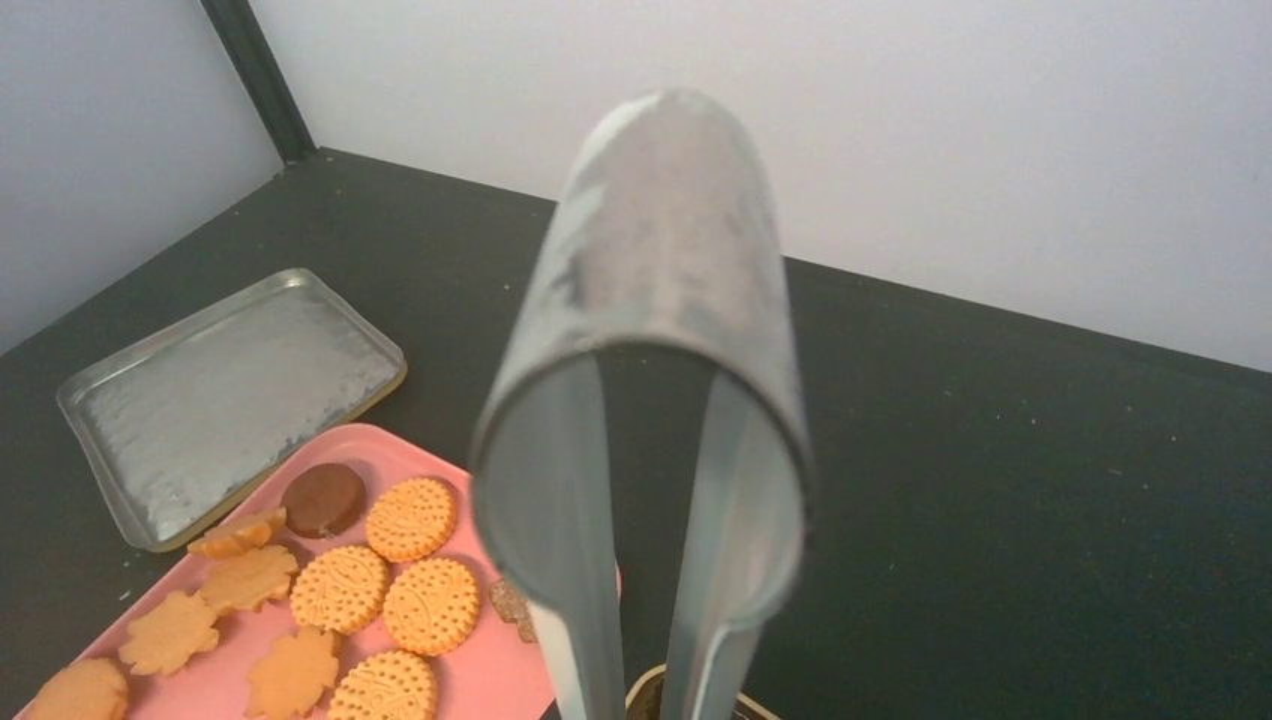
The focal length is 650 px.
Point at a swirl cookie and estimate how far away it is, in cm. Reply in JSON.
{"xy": [342, 584], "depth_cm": 32.6}
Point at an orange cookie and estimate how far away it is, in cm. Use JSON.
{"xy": [413, 510], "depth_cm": 35.2}
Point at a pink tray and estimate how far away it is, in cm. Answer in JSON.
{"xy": [492, 674], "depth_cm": 29.9}
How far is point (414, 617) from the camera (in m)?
0.31
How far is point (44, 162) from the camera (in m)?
0.54
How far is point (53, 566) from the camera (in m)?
0.36
